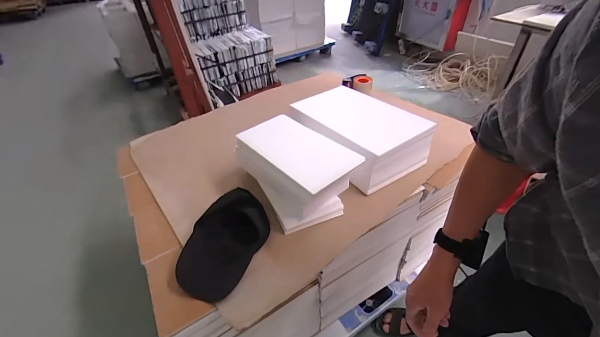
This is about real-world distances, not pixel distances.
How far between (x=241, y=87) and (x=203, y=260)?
217.7 cm

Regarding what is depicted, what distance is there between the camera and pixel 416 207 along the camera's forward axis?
2.850 ft

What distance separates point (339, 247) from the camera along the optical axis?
0.730 m

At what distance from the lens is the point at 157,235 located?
759mm

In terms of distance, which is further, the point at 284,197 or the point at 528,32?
the point at 528,32

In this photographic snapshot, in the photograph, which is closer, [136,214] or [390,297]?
[136,214]

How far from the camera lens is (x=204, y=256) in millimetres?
653

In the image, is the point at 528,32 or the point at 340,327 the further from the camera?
the point at 528,32

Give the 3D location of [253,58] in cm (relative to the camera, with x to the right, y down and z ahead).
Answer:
(-40.9, -97.1, 248.2)

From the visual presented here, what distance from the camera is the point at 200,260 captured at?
64.6 centimetres

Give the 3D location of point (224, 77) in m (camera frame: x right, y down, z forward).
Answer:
(-0.655, -0.791, 2.442)

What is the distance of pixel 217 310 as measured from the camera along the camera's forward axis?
0.599 meters

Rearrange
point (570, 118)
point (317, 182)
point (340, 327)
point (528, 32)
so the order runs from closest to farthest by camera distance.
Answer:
point (570, 118) → point (317, 182) → point (340, 327) → point (528, 32)

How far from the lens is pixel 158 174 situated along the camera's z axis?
38.45 inches

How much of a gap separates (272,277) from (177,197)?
0.397 metres

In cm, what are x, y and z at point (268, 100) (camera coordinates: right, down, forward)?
(-16.2, -35.5, 146.6)

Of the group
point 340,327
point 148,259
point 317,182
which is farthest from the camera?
point 340,327

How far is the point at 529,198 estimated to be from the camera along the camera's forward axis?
448mm

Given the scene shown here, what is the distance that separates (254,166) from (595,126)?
72.2 centimetres

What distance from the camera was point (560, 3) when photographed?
5.451ft

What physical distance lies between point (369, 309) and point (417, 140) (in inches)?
28.08

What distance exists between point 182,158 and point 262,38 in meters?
1.828

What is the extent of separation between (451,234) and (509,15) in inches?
81.69
